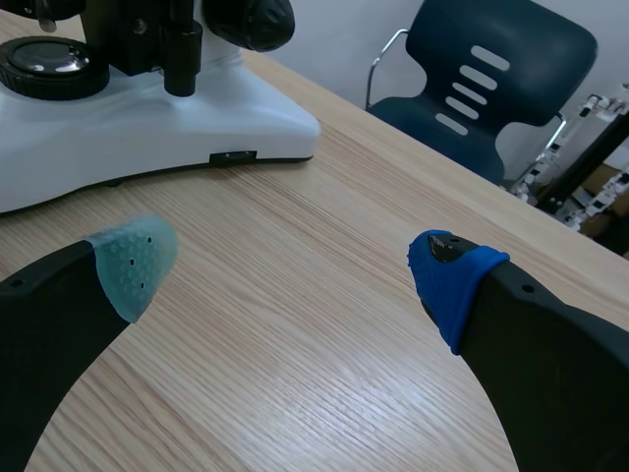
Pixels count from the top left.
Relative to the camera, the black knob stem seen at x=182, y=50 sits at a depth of 0.244 metres.
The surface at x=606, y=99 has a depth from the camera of 1.304 metres.
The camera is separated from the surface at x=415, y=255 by 0.124 metres.
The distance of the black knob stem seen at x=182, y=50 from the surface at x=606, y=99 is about 1.548 metres.
